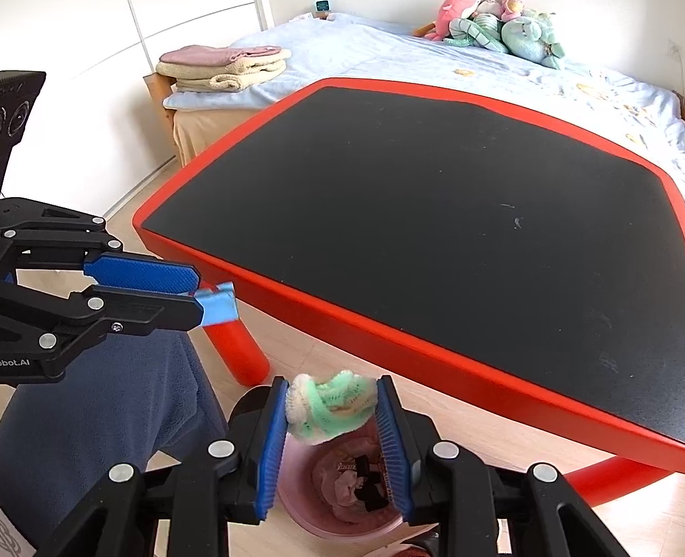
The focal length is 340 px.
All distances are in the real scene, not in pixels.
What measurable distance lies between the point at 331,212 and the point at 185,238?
0.151 meters

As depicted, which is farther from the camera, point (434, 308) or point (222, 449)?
point (434, 308)

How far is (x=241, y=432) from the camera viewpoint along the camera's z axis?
0.083 meters

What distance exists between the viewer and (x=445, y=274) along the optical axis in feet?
0.831

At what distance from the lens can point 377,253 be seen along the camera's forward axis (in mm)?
275

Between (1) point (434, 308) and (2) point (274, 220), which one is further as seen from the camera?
(2) point (274, 220)

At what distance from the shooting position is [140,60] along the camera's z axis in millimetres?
1073

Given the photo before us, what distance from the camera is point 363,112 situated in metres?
0.471

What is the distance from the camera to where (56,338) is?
8.5cm

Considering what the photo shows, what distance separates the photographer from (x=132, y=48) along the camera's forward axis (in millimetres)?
1004

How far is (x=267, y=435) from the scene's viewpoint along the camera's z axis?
0.267ft

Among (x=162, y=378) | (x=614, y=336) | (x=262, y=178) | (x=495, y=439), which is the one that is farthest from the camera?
(x=495, y=439)

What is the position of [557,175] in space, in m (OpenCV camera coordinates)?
(0.263, -0.131, 0.337)

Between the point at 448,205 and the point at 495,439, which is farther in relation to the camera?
the point at 495,439

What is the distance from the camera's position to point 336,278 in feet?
0.859

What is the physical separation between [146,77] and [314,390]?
121.2 centimetres

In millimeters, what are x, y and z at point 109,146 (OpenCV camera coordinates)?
(-1013, -608, 1140)

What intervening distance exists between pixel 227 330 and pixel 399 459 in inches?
21.17

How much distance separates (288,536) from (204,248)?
53.8 centimetres

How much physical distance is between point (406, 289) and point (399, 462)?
7.08 inches

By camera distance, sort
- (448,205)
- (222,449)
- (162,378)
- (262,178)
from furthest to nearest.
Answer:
(262,178)
(448,205)
(162,378)
(222,449)

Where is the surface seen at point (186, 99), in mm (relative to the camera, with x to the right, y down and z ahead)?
(-481, -576, 872)

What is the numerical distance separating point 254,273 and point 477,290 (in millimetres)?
179
